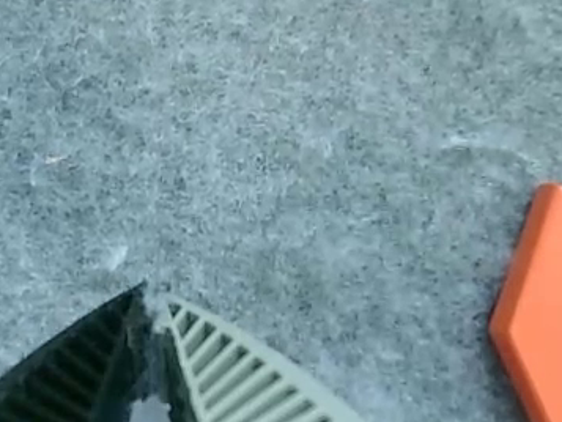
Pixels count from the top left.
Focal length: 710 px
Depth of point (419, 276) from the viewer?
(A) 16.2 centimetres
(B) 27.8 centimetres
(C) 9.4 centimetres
A
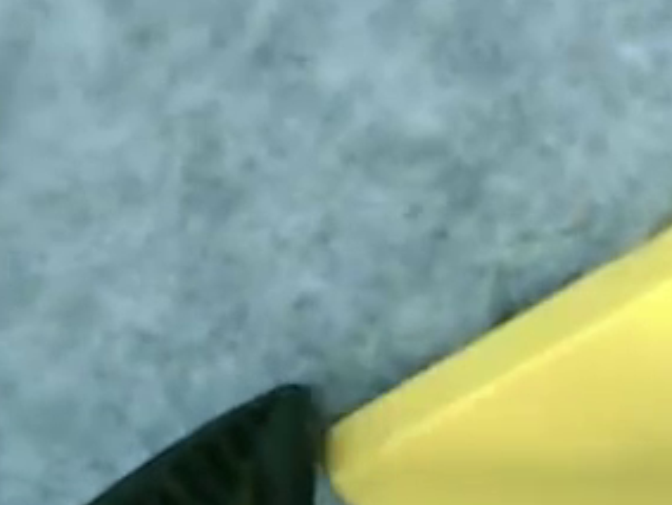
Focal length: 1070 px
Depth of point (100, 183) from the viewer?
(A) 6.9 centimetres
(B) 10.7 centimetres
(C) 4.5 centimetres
B
